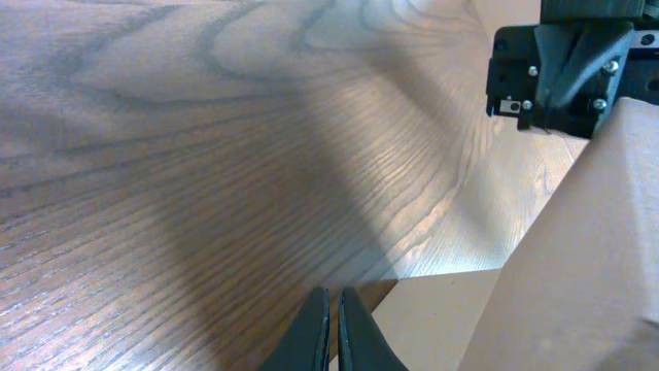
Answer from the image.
From the camera's point of view, is the spot at (x=216, y=56) more than 40 centimeters away? True or false?
false

How far away from the viewer does the spot at (x=8, y=190) sit? A rough figure will do. Tell me briefly.
Depth: 15 centimeters.

For this image, determine the depth of the spot at (x=78, y=150). A rough figure will do. Tell me briefly.
Looks like 17 centimeters.

